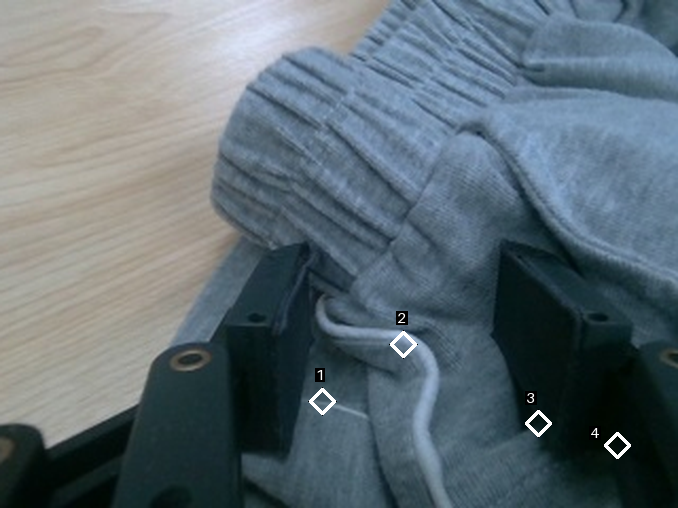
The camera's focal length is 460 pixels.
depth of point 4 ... 6.8 centimetres
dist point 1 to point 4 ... 5.4 centimetres
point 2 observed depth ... 9.4 centimetres
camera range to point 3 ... 8.2 centimetres
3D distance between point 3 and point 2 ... 2.9 centimetres
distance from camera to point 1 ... 9.6 centimetres
